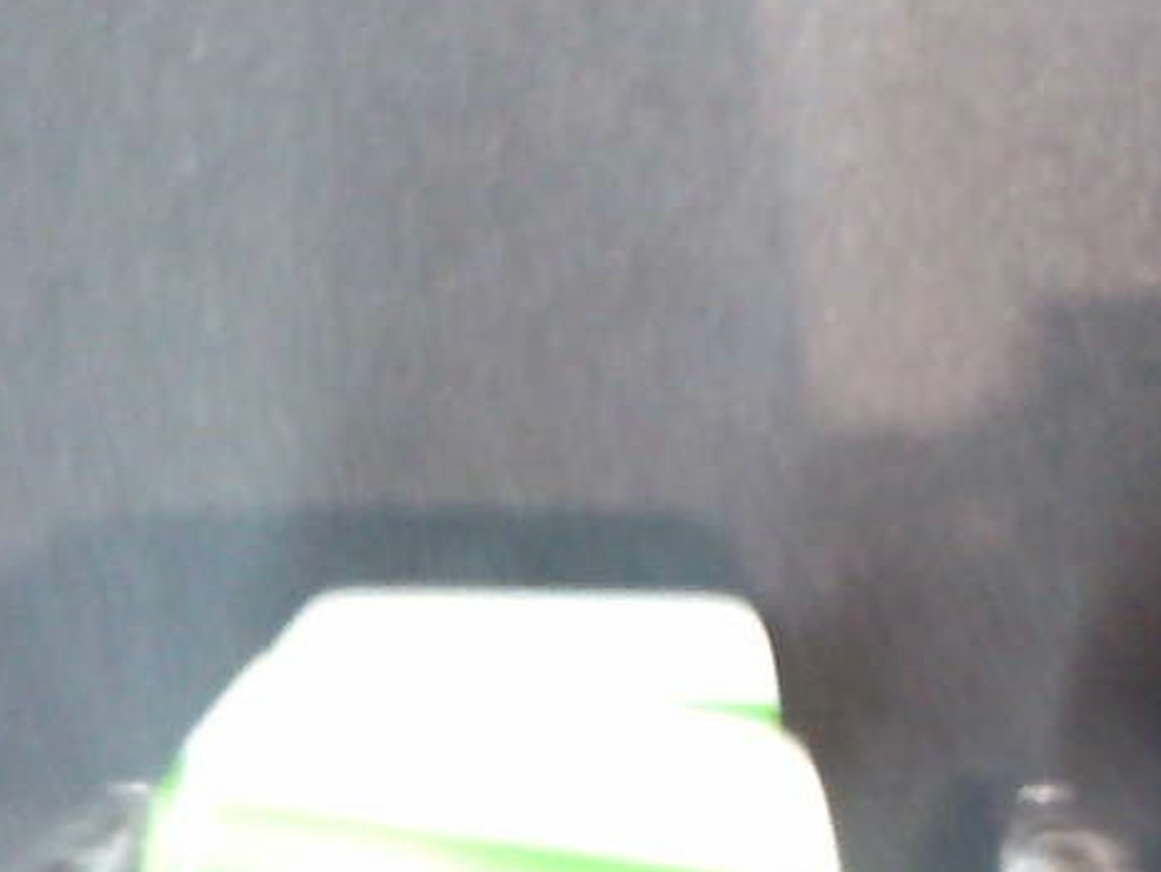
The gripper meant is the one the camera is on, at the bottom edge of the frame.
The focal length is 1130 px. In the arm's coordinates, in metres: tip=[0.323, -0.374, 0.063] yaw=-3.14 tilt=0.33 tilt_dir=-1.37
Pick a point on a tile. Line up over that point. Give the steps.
Tile: at (494, 810)
Where the gripper would land: (610, 724)
Offset right in the picture ≈ -0.002 m
Offset up in the picture ≈ 0.014 m (measured parallel to the ground, though from here the point appears below the landing spot)
Picture right, in the arm's axes = (cos(yaw), sin(yaw)) = (cos(-3.14), sin(-3.14)) = (-1.000, -0.002)
Picture up, in the arm's axes = (-sin(yaw), cos(yaw)) = (0.002, -1.000)
Move = offset right * picture right + offset up * picture up = -0.002 * (-1.000, -0.002) + 0.014 * (0.002, -1.000) = (0.002, -0.014) m
New position = tip + move = (0.323, -0.374) + (0.002, -0.014) = (0.325, -0.388) m
Distance to move = sqrt(0.002^2 + (-0.014)^2) = 0.014 m
Lined up before the move (within 0.02 m)? 0.014 < 0.02, so yes
